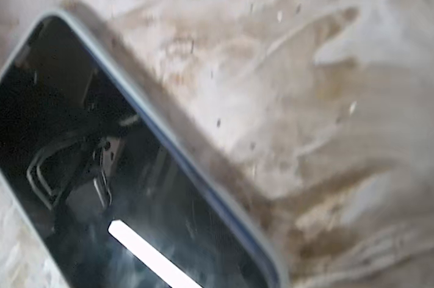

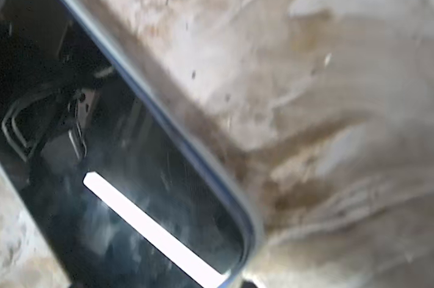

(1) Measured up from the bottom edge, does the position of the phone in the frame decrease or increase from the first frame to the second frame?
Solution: increase
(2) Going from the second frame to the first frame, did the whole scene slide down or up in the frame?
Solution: down
